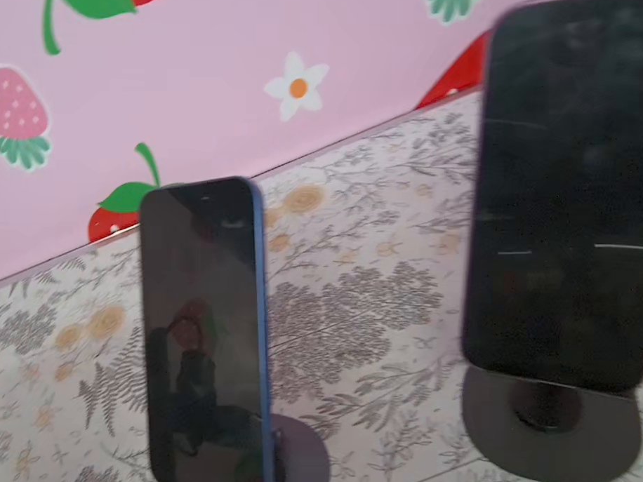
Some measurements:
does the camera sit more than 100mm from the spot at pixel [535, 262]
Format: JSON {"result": true}
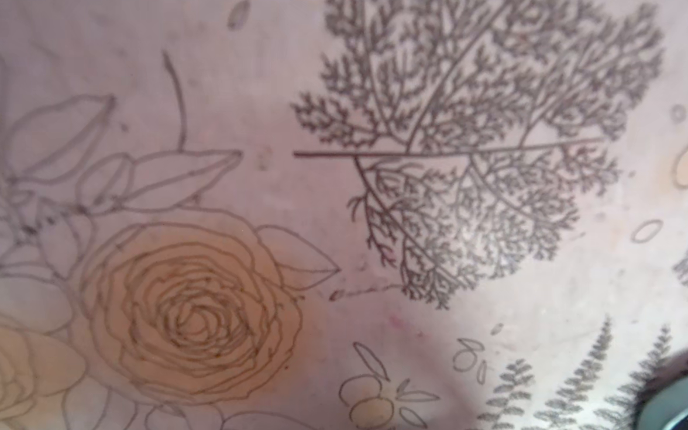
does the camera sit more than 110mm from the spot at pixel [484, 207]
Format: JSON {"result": false}
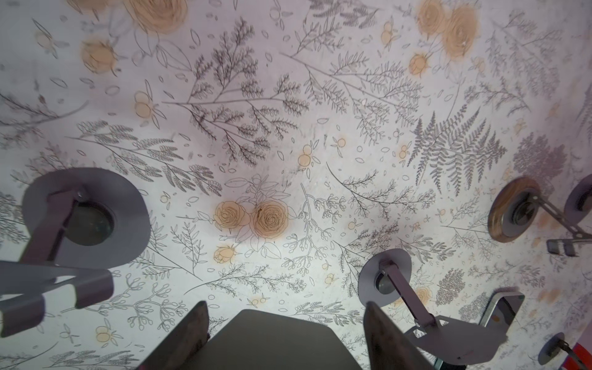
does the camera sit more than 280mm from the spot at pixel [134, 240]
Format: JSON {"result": false}
